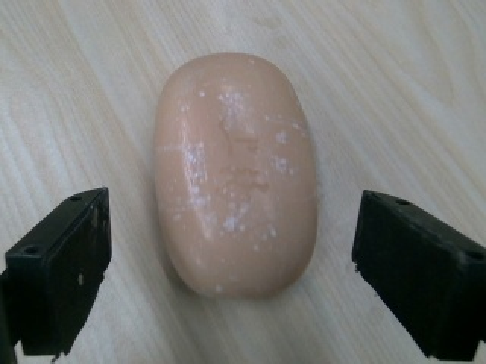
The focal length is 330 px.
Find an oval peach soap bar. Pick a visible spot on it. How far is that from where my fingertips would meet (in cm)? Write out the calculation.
Where the fingertips would meet: at (226, 201), depth ≈ 11.2 cm
Oval peach soap bar: at (237, 184), depth ≈ 10.9 cm
Ahead = object depth - fingertip depth = 10.9 - 11.2 = -0.3 cm
Right of the fingertips ≈ 0.4 cm
Down from the fingertips ≈ -0.6 cm
Distance = √(ahead² + right² + down²) = √((-0.3)² + 0.4² + (-0.6)²) = 0.8 cm
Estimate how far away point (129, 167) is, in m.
0.14
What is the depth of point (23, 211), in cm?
13.6
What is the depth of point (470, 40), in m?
0.15
